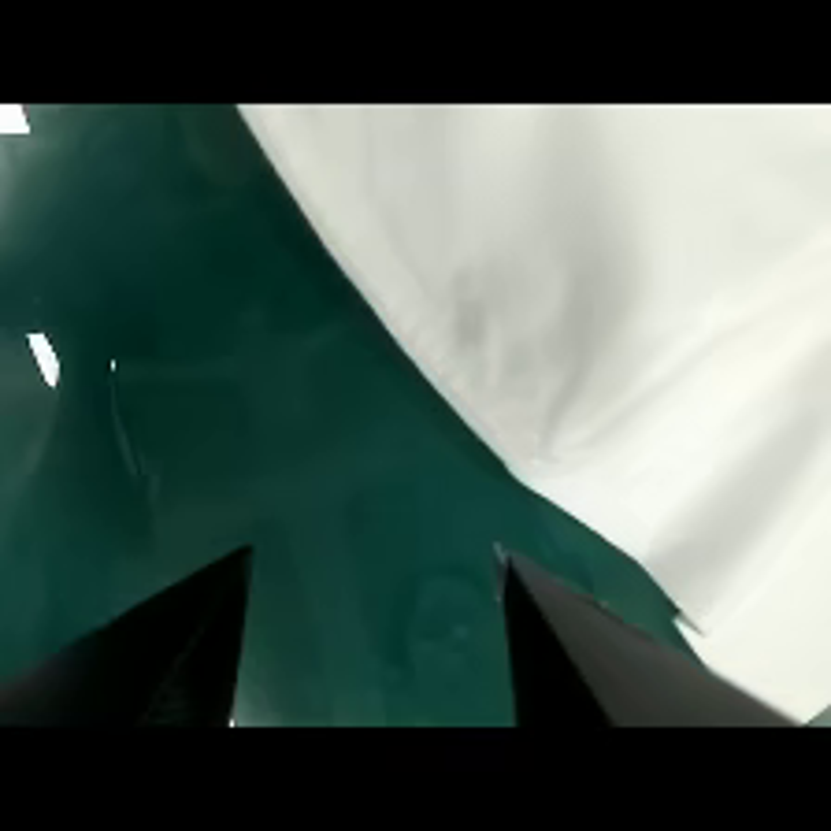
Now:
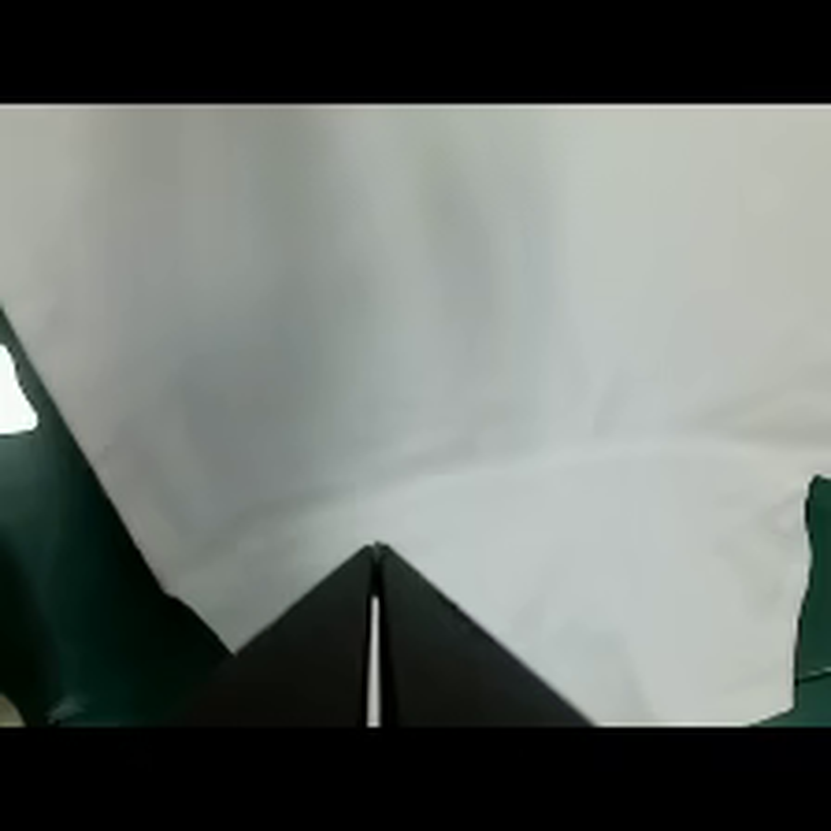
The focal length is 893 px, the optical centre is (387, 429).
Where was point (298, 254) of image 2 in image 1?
out of view
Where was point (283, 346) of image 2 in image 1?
out of view
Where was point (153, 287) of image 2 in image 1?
out of view
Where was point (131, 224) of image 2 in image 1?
out of view
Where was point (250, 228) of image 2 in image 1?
out of view
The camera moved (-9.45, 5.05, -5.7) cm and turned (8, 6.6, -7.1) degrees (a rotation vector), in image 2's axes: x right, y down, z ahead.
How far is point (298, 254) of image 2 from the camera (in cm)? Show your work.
Match in image 1: out of view, so can't triangulate
Depth ≈ 23.0 cm
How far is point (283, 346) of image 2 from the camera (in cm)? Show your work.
Match in image 1: out of view, so can't triangulate
Depth ≈ 23.8 cm
